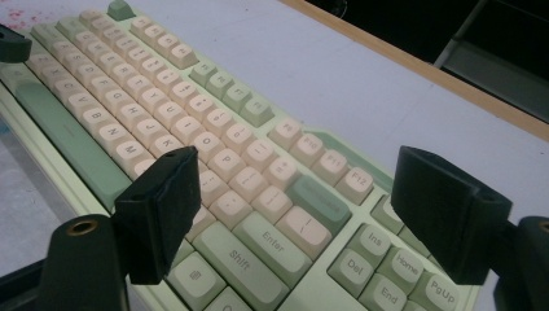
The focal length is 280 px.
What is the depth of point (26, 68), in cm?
20.1
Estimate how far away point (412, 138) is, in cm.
27.2
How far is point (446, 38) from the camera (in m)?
1.39
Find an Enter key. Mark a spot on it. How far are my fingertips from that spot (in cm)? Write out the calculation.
Where the fingertips would meet: pixel (295, 177), depth: about 11.2 cm
Enter key: pixel (272, 244), depth: about 14.2 cm
Ahead = object depth - fingertip depth = 14.2 - 11.2 = 3.0 cm
Right of the fingertips: about -0.9 cm
Down from the fingertips: about 3.6 cm
Total distance = sqrt(ahead^2 + right^2 + down^2) = sqrt(3.0^2 + (-0.9)^2 + 3.6^2) = 4.8 cm
